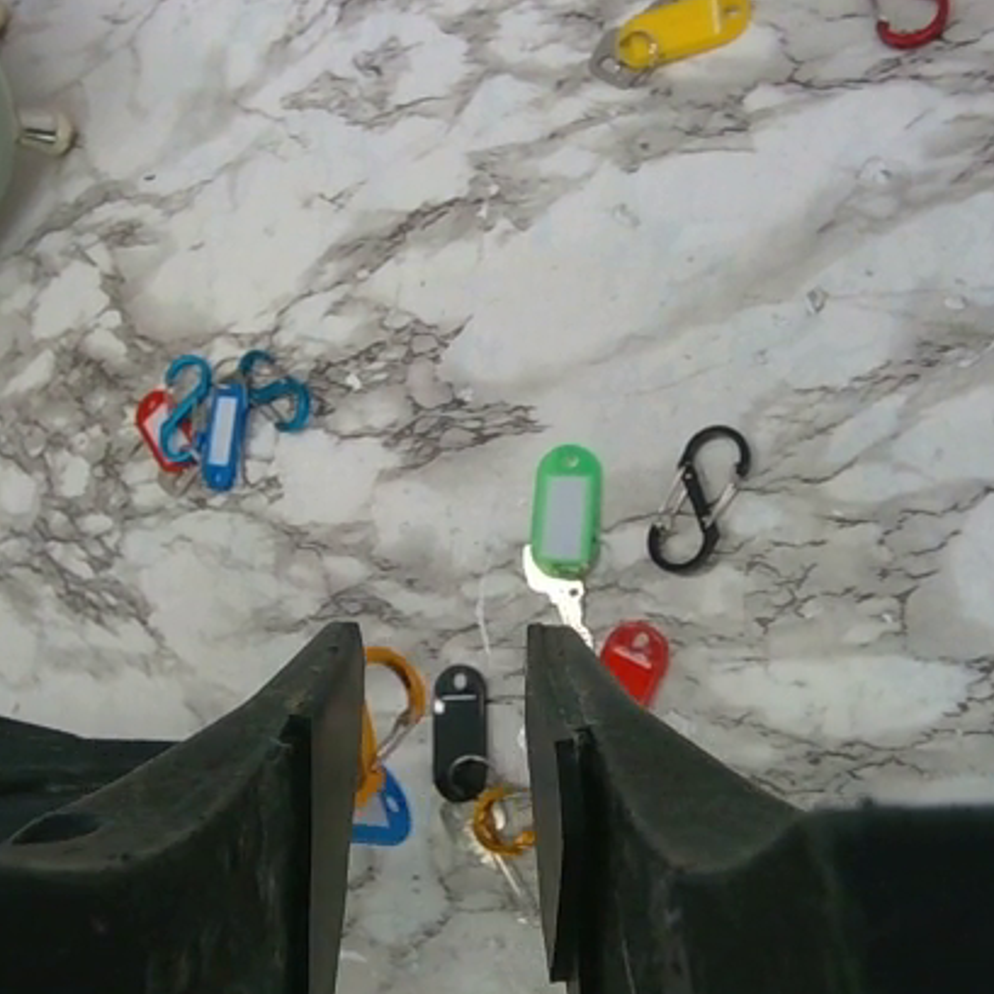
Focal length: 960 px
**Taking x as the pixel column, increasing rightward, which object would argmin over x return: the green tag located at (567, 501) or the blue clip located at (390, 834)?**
The blue clip.

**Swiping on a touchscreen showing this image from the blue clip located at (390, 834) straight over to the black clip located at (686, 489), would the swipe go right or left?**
Right.

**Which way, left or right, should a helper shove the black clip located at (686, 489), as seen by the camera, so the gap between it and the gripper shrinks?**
Left.

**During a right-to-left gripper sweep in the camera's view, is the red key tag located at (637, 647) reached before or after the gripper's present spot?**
Before.

